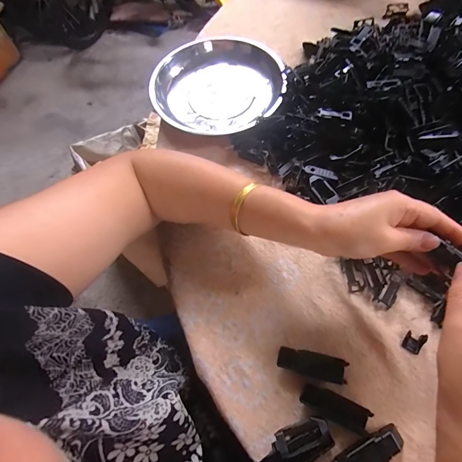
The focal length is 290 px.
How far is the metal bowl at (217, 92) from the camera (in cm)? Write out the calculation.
Endpoints: (148, 86), (286, 86)
Actual size ≈ 20.3 cm
Size in the image = 286 - 148 = 138 px
Depth = focal length · actual size / size in the image = 290 · 20.3 / 138 = 42.7 cm
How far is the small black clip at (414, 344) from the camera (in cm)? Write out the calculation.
Endpoints: (426, 334), (414, 354)
Actual size ≈ 2.5 cm
Size in the image = √((426 - 414)² + (354 - 334)²) = 23 px
Depth = focal length · actual size / size in the image = 290 · 2.5 / 23 = 31.5 cm
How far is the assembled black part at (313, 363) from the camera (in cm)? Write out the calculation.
Endpoints: (277, 355), (344, 373)
Actual size ≈ 6.8 cm
Size in the image = √((344 - 277)² + (373 - 355)²) = 69 px
Depth = focal length · actual size / size in the image = 290 · 6.8 / 69 = 28.6 cm
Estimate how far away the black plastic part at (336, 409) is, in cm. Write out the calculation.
Endpoints: (301, 391), (366, 423)
Actual size ≈ 6.7 cm
Size in the image = √((366 - 301)² + (423 - 391)²) = 72 px
Depth = focal length · actual size / size in the image = 290 · 6.7 / 72 = 27.0 cm
